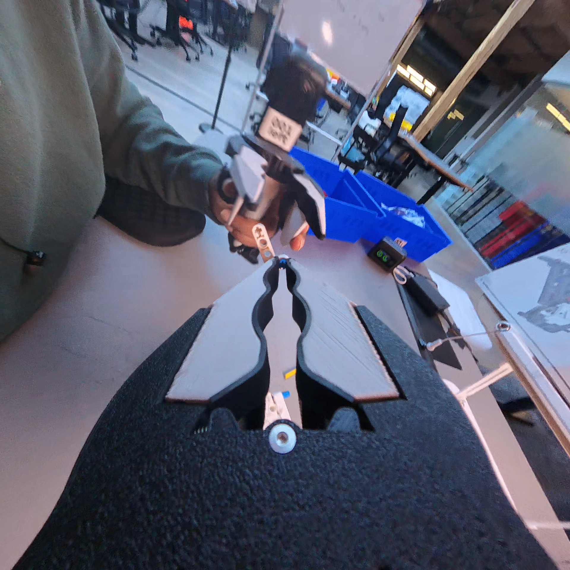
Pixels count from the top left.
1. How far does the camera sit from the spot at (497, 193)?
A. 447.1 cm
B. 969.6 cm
A.
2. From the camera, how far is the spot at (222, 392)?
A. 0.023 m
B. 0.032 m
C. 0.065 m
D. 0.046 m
C.
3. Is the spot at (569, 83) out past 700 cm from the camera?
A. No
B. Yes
A.
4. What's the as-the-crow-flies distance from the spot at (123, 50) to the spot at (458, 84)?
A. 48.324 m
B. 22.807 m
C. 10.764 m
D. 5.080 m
D.
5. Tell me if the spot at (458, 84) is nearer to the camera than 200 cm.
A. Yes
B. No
B.
